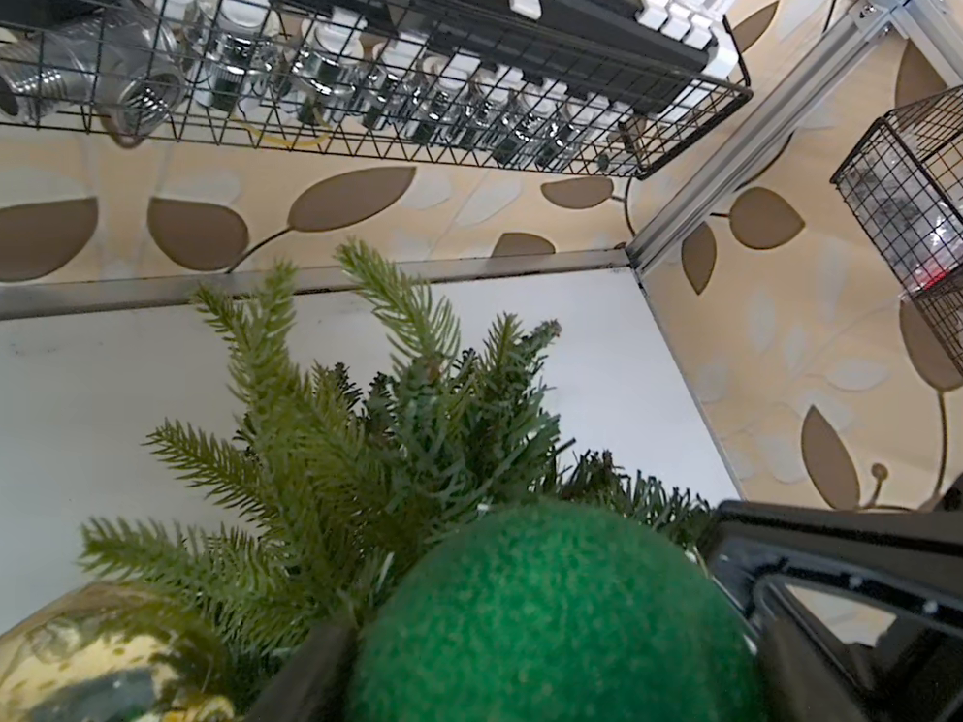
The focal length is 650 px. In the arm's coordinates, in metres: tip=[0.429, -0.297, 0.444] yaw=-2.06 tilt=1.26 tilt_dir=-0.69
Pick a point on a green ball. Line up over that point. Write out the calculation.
Green ball: pixel (555, 695)
Going straight down, the gripper lands at: (556, 658)
Error right in the picture ≈ -0.014 m
Error up in the picture ≈ -0.010 m
Picture right, in the arm's axes = (cos(yaw), sin(yaw)) = (cos(-2.06), sin(-2.06)) = (-0.470, -0.883)
Picture up, in the arm's axes = (-sin(yaw), cos(yaw)) = (0.883, -0.470)
Move = error right × picture right + error up × picture up = -0.014 × (-0.470, -0.883) + (-0.010) × (0.883, -0.470) = (-0.002, 0.017) m
Goal = tip + move = (0.429, -0.297) + (-0.002, 0.017) = (0.427, -0.280) m
Distance to move = √((-0.002)² + 0.017²) = 0.017 m
Lined up already (within 0.02 m)? 0.017 < 0.02, so yes
